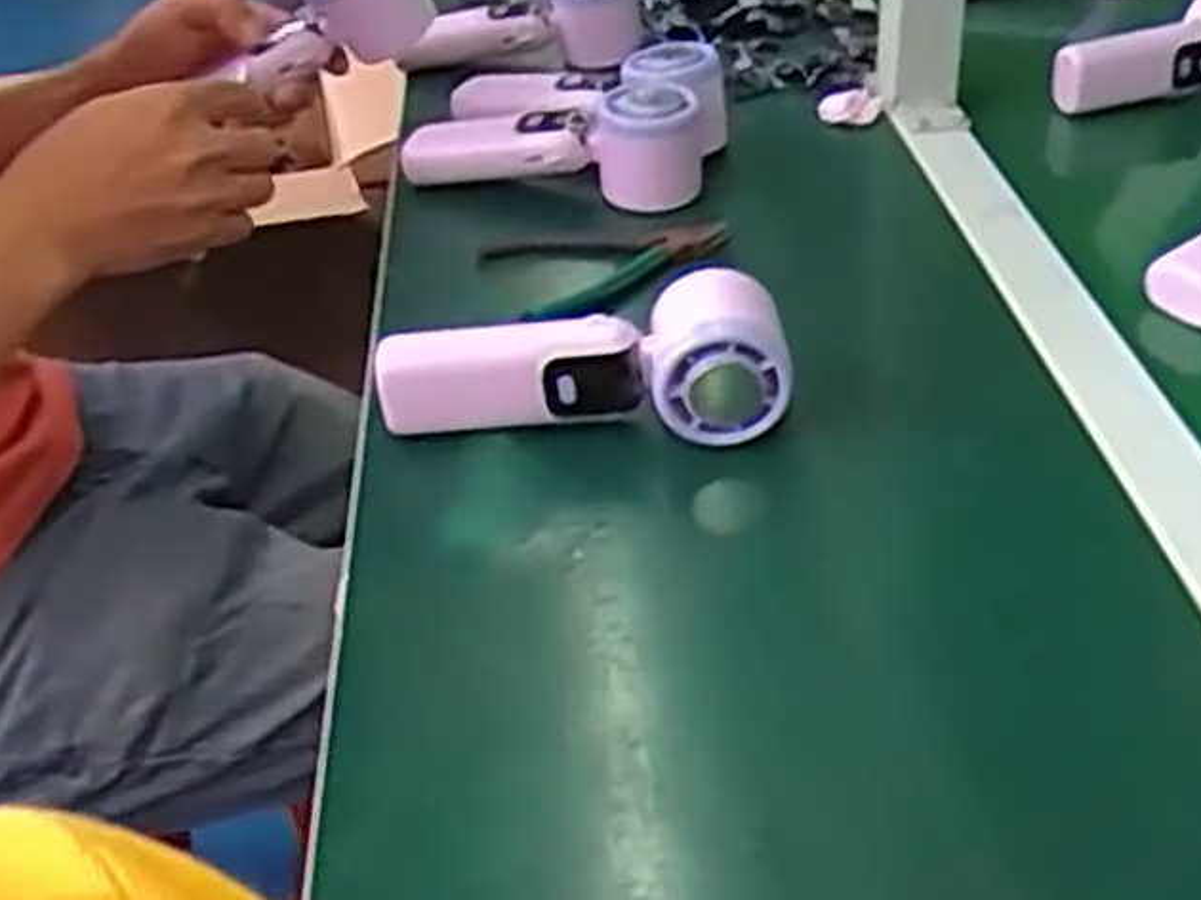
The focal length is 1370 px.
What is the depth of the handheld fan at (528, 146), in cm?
76.8
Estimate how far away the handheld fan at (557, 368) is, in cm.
57.9
